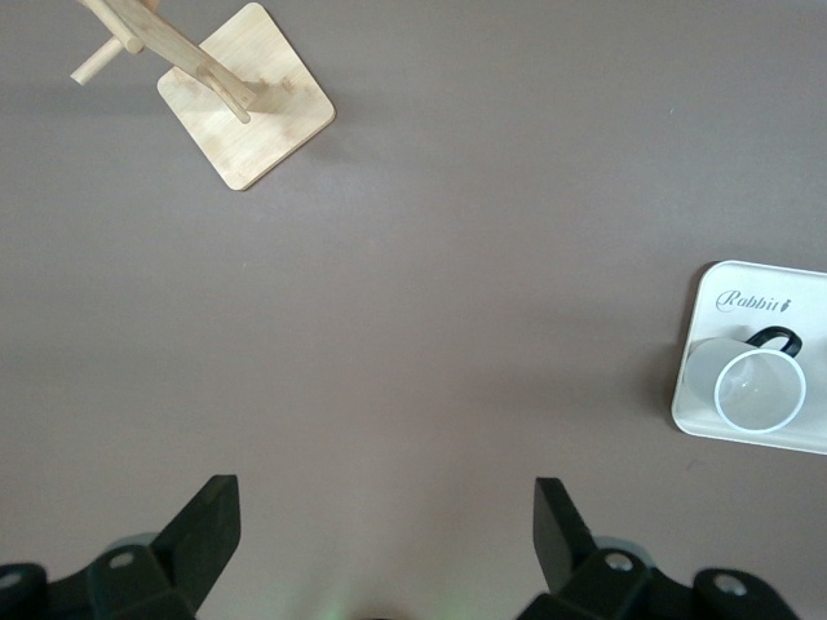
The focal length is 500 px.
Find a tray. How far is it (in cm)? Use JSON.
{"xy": [744, 297], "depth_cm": 60.8}
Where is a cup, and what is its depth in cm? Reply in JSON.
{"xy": [753, 384], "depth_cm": 59.6}
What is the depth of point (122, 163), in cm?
62.8
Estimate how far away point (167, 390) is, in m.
0.668
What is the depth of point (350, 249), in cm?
62.8
